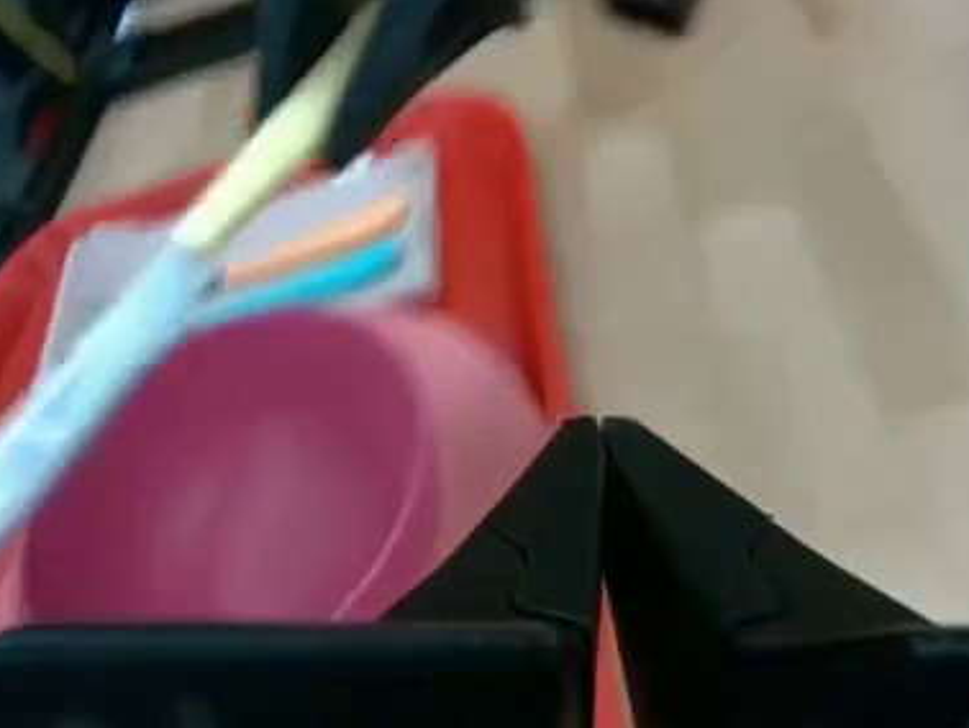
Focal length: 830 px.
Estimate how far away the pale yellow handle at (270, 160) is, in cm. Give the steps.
Real size: about 7.0 cm
Edges: (192, 250), (356, 63)
Apparent size = sqrt((356 - 192)^2 + (250 - 63)^2) = 249 px
Depth = focal length * real size / apparent size = 830 * 7.0 / 249 = 23.3 cm
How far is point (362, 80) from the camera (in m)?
0.23
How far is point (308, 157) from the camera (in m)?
0.23
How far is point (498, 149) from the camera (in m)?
0.48
